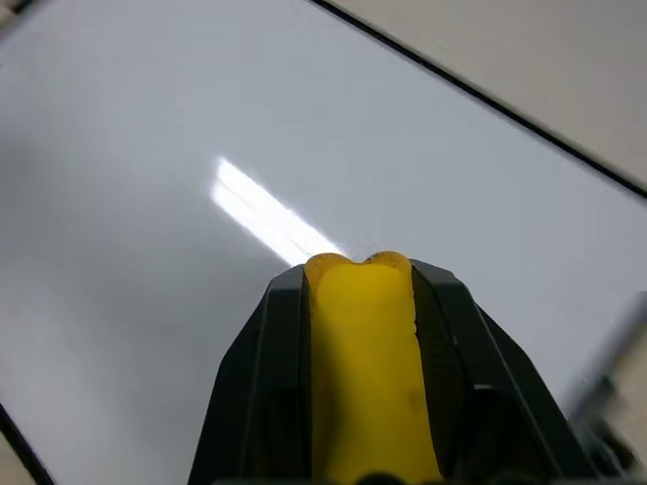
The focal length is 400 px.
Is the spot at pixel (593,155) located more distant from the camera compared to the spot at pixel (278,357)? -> Yes.
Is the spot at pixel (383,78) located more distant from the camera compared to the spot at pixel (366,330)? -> Yes.
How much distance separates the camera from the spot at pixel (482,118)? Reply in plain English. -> The depth of the spot at pixel (482,118) is 5.8 inches.
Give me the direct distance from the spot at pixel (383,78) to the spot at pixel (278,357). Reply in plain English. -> The real-world distance between the spot at pixel (383,78) and the spot at pixel (278,357) is approximately 5.0 inches.
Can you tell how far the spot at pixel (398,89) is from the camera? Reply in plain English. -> The spot at pixel (398,89) has a depth from the camera of 6.1 inches.
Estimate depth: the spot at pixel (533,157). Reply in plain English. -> The estimated depth of the spot at pixel (533,157) from the camera is 5.6 inches.
